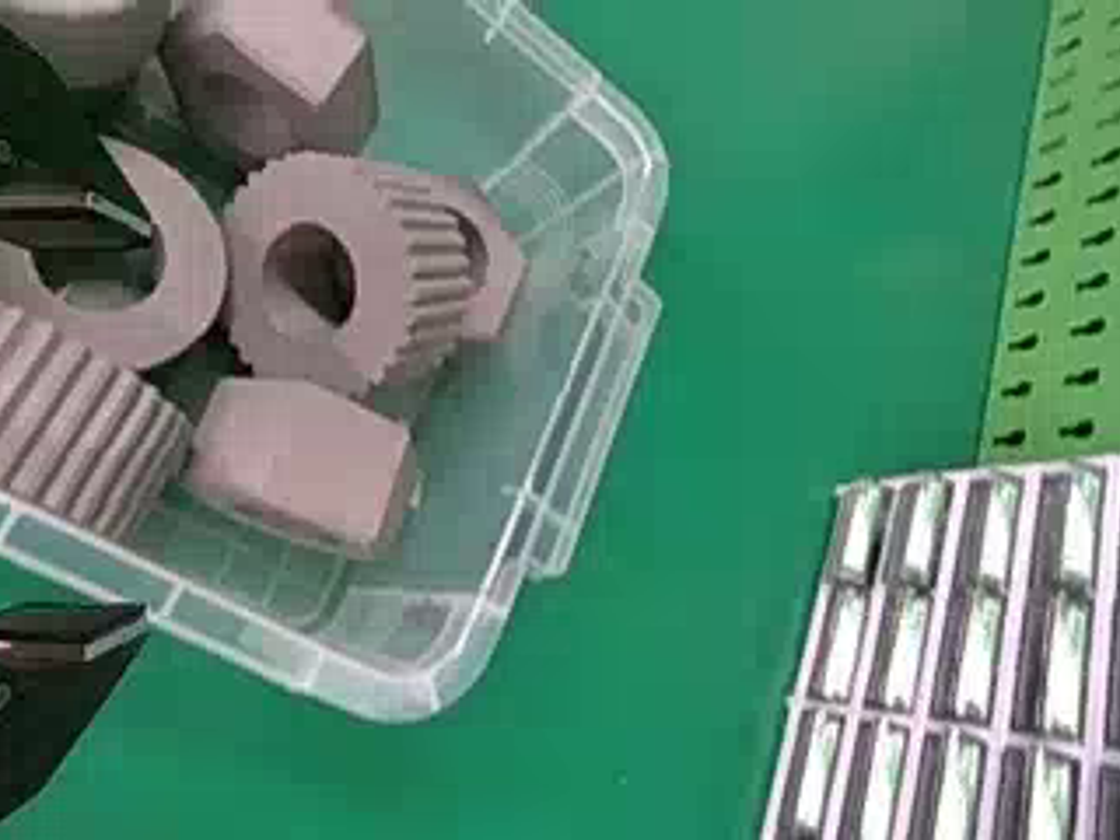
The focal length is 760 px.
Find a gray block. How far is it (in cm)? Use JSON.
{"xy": [267, 61], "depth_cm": 31.1}
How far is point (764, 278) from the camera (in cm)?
57.2
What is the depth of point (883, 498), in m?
0.522
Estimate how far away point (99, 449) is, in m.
0.245
